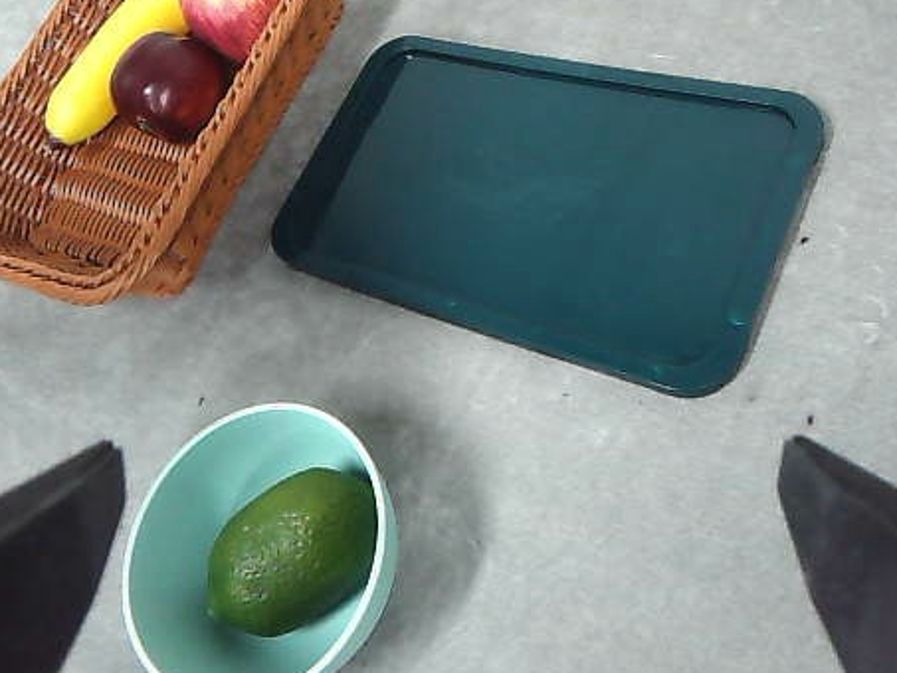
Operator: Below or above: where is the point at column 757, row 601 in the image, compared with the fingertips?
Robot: below
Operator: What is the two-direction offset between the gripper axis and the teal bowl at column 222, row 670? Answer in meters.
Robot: left 0.09 m, then down 0.22 m
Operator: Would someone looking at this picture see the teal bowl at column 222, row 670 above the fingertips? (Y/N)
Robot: N
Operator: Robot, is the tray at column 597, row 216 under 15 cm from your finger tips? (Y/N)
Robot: N
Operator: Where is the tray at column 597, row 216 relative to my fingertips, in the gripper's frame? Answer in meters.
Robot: right 0.07 m, then down 0.07 m, then forward 0.32 m
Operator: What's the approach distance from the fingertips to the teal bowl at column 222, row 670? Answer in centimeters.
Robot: 18 cm
